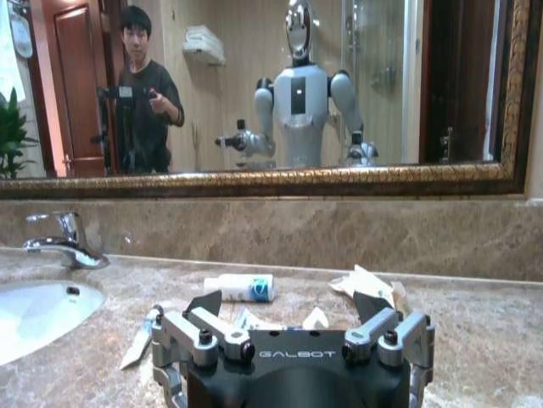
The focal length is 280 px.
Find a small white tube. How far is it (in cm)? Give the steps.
Position in the image: (240, 288)
Edges: (204, 287), (273, 288)
Span in pixels = √((273 - 204)² + (288 - 287)²) = 69 px
Actual span ≈ 13.9 cm
Distance from the camera = focal length · actual span / span in pixels = 280 · 13.9 / 69 = 56.4 cm
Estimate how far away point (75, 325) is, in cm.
52.3
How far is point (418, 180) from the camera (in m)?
0.559
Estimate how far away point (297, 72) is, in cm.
136.9
